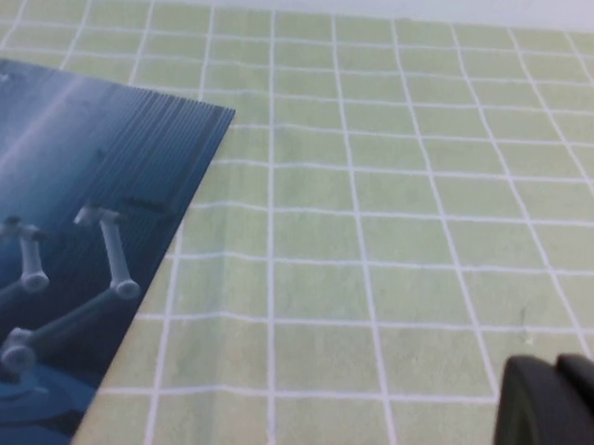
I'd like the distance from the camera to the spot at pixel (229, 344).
around 295 millimetres
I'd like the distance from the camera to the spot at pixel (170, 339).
around 294 millimetres
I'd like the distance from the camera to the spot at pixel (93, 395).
around 269 millimetres
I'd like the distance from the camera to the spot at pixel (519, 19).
around 574 millimetres
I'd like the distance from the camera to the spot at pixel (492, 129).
around 451 millimetres
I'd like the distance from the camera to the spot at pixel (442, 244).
around 359 millimetres
